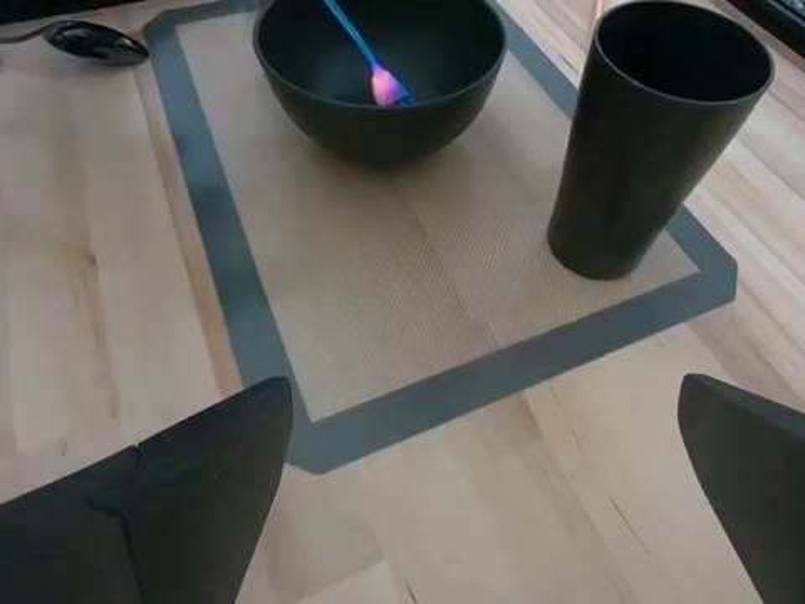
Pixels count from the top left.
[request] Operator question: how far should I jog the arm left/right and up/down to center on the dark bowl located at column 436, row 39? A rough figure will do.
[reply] 1 centimetre left, 10 centimetres up.
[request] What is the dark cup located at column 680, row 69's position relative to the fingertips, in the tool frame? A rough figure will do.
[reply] 11 centimetres right, 7 centimetres up, 20 centimetres forward.
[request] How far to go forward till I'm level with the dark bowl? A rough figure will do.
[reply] Roughly 32 centimetres.
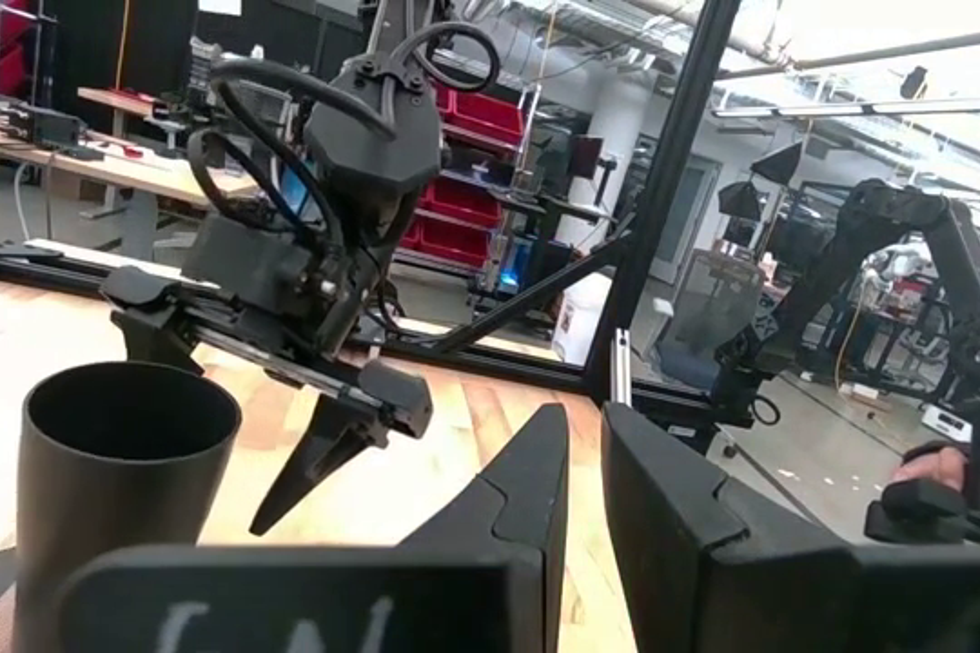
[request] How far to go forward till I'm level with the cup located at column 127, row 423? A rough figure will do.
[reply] Roughly 15 centimetres.
